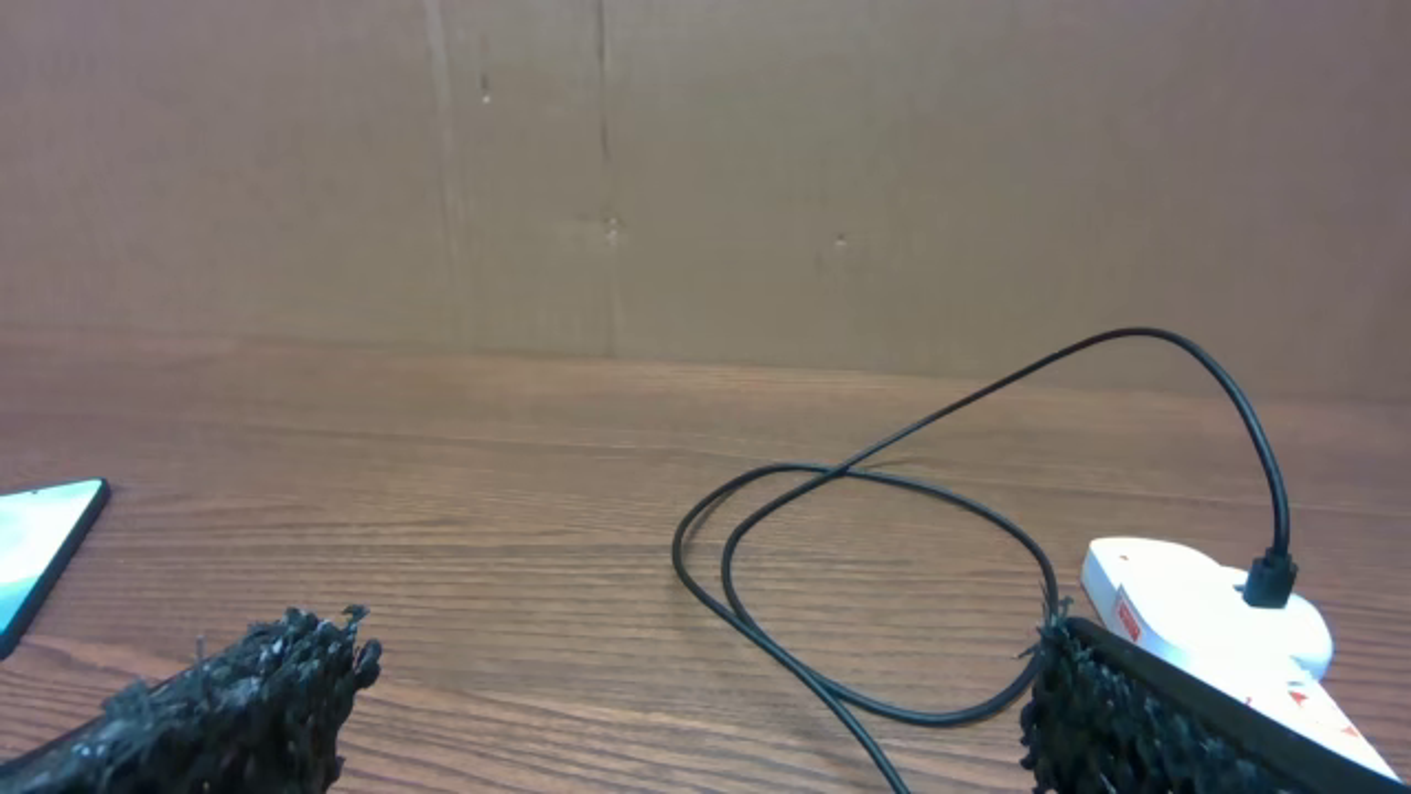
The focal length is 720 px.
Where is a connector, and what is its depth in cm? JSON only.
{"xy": [1271, 572], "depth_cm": 28.4}
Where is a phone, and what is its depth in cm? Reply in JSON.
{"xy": [47, 514], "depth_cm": 42.7}
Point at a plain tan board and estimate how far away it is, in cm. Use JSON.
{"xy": [223, 188], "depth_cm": 63.4}
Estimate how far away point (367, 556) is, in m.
0.402
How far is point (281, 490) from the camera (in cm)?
46.3
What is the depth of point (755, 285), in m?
0.603
